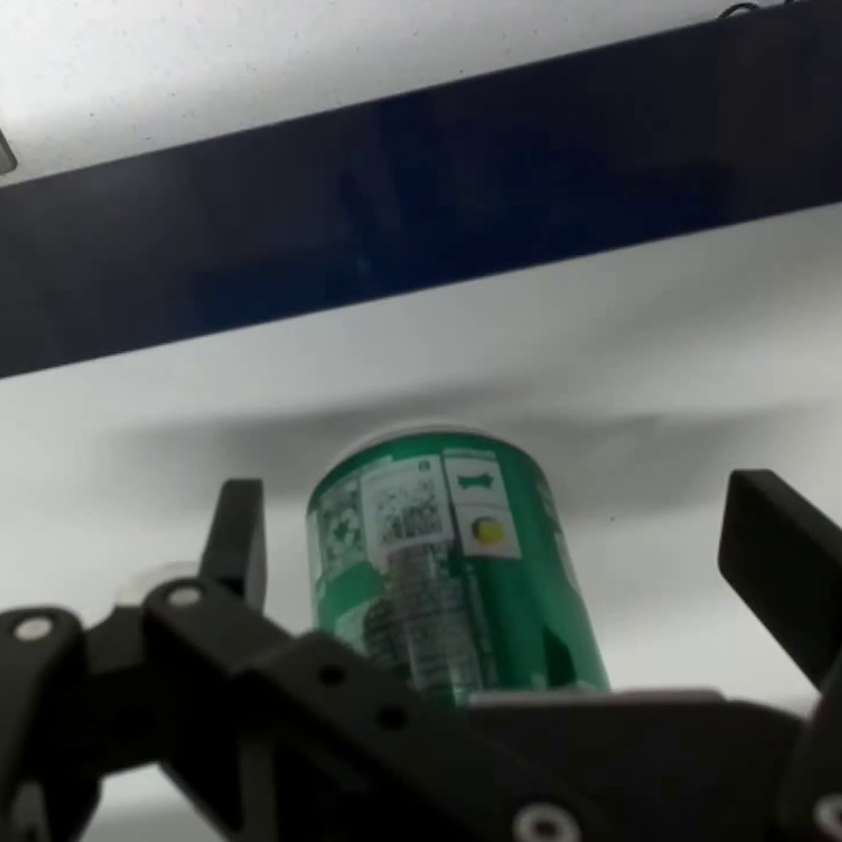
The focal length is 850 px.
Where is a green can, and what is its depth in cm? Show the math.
Pixel: (442, 574)
Endpoints: (311, 576), (568, 553)
Span in the image = sqrt((568 - 311)^2 + (576 - 553)^2) = 258 px
Actual span: about 5.1 cm
Depth = focal length * actual span / span in the image = 850 * 5.1 / 258 = 16.8 cm
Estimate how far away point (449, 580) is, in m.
0.153
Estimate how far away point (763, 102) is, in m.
0.176
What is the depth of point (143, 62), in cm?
77.7
